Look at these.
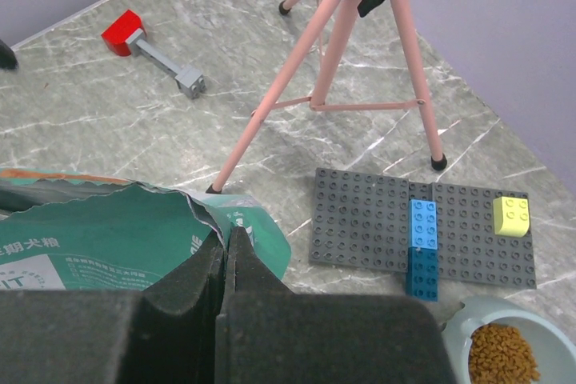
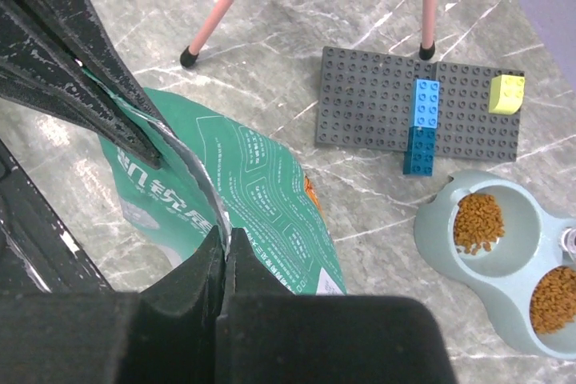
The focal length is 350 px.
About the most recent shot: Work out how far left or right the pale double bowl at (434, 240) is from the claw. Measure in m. right by 0.262 m
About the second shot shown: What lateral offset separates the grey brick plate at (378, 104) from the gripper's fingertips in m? right by 0.187 m
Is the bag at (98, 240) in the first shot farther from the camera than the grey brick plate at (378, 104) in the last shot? no
